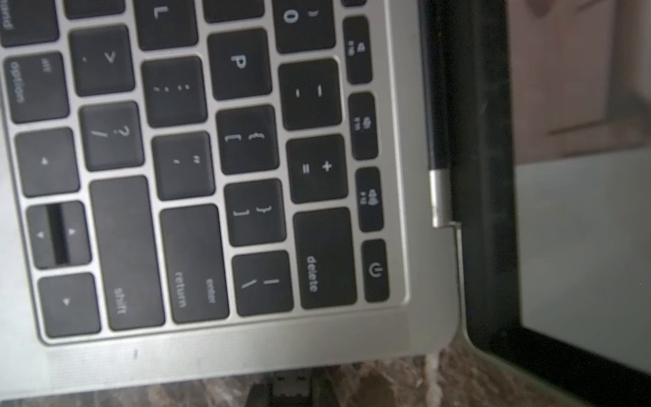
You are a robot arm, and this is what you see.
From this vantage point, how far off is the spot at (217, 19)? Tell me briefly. The estimated depth of the spot at (217, 19) from the camera is 3.3 in.
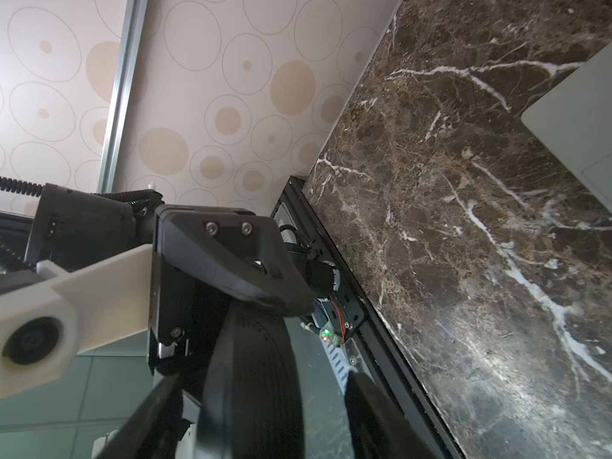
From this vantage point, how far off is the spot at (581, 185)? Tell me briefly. The estimated depth of the spot at (581, 185) from the camera is 11.9 in.
